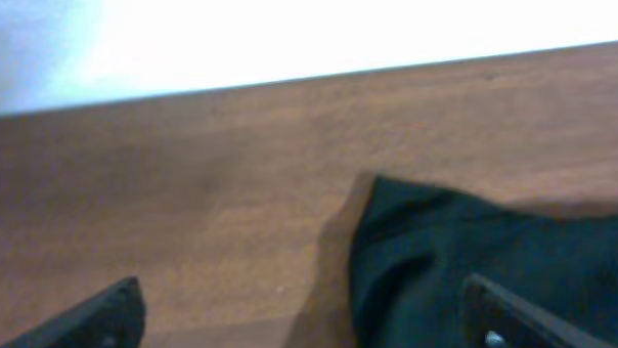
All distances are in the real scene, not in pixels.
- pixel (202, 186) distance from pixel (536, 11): 0.232 m
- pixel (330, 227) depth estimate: 0.202 m
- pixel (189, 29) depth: 0.184 m
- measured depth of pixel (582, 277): 0.196 m
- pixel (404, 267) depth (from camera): 0.195 m
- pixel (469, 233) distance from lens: 0.202 m
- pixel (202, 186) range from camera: 0.207 m
